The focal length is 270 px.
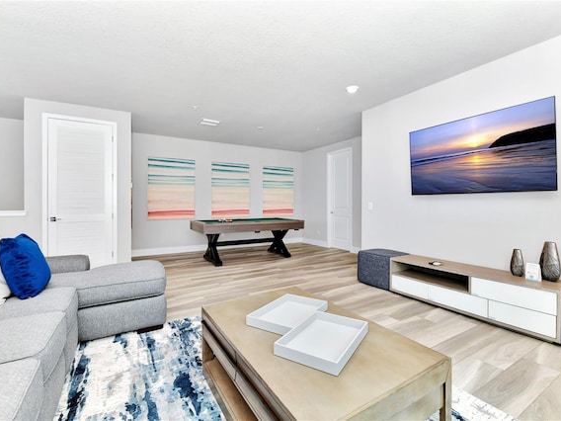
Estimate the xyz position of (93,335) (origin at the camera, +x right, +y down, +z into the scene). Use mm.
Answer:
(-1431, 959, 2137)

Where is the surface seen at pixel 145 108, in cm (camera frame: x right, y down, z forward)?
(-205, -157, 423)

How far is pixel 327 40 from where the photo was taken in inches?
93.9

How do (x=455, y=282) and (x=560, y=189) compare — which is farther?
(x=455, y=282)

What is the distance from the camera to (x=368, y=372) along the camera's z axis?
1050 millimetres

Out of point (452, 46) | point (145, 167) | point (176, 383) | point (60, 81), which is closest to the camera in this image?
point (176, 383)

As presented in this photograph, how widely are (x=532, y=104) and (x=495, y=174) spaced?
0.68 meters

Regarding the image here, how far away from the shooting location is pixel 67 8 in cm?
209

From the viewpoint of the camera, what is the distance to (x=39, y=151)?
393cm

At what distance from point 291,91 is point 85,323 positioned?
3247 mm

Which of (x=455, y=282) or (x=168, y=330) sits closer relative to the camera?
(x=168, y=330)

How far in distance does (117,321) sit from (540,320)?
11.1 ft

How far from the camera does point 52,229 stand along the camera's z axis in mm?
3979

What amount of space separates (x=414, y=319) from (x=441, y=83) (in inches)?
107

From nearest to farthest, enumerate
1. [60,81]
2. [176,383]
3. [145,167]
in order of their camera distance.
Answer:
[176,383] < [60,81] < [145,167]

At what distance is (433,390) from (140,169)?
20.1ft

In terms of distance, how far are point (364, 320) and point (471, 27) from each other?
2.50 meters

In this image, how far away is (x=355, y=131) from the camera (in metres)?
5.49

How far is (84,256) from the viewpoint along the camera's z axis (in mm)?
2722

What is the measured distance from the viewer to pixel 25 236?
2.17m

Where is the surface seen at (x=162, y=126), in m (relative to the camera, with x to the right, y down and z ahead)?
(-2.25, -1.60, 5.29)

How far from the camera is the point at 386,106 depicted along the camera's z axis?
3863 millimetres

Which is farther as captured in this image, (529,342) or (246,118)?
(246,118)
